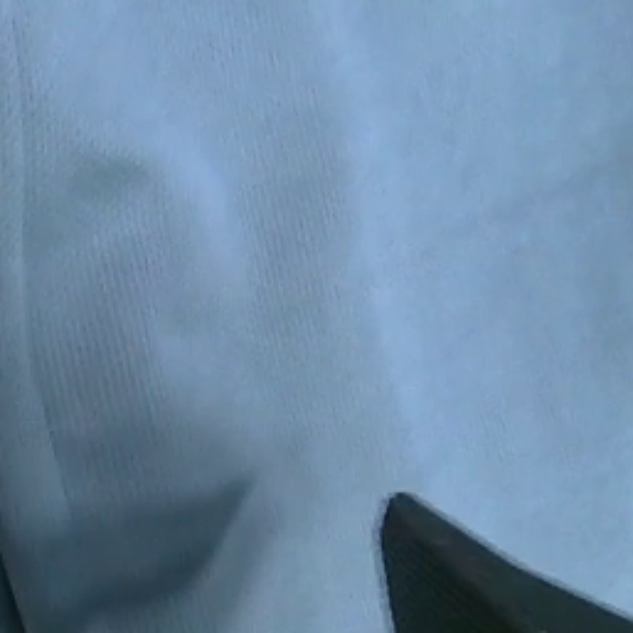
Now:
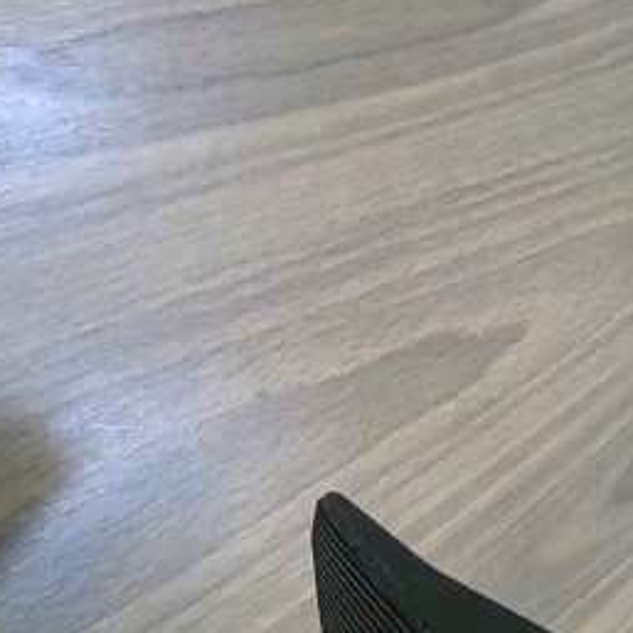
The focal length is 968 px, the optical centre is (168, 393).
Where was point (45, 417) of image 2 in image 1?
out of view
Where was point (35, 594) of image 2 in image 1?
out of view
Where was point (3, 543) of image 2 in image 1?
out of view
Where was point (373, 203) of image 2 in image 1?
hidden
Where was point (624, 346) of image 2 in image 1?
hidden
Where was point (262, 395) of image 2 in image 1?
hidden
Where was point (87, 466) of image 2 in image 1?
out of view
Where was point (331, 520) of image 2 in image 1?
on the gripper
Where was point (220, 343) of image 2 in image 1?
out of view
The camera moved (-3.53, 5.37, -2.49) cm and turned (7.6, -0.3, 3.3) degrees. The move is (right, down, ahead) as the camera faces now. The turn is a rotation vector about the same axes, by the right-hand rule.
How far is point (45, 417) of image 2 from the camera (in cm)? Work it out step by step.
Match in image 1: out of view, so can't triangulate
Estimated depth: about 16.3 cm
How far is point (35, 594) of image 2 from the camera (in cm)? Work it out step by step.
Match in image 1: out of view, so can't triangulate
Estimated depth: about 16.5 cm
